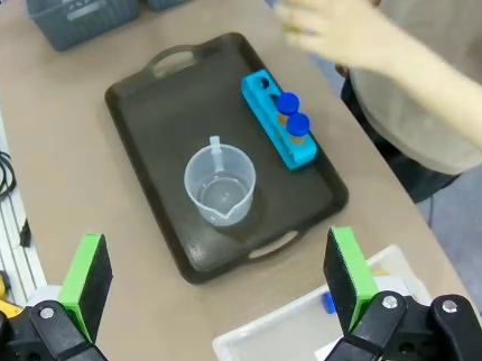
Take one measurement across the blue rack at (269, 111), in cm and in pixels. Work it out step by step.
Actual span ≈ 17.6 cm
Edge pixels: (251, 74), (306, 163)
Span in the image = √((306 - 251)² + (163 - 74)²) = 105 px
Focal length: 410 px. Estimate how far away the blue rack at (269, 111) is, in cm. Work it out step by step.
Distance from the camera = focal length × actual span / span in the image = 410 × 17.6 / 105 = 68.7 cm
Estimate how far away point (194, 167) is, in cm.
58.3
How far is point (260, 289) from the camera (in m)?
0.578
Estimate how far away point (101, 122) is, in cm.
73.5
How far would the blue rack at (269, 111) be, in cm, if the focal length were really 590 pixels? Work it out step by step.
Distance from the camera = focal length × actual span / span in the image = 590 × 17.6 / 105 = 98.9 cm
